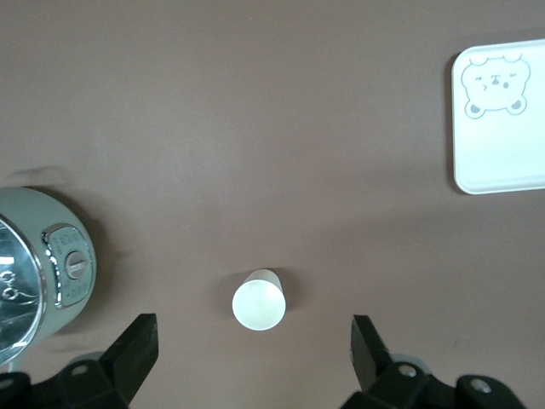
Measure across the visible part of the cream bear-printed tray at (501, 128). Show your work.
True size ≈ 22.3 cm
Opposite edges: (498, 44), (498, 192)
Size in pixels = 192 - 44 = 148 px
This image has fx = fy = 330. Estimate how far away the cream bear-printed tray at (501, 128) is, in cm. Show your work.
Depth = focal length · true size / size in pixels = 330 · 22.3 / 148 = 49.7 cm
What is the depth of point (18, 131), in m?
0.54
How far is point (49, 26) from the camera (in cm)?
51.4
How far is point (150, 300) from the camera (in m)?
0.57
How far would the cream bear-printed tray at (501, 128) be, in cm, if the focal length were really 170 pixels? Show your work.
Depth = focal length · true size / size in pixels = 170 · 22.3 / 148 = 25.6 cm
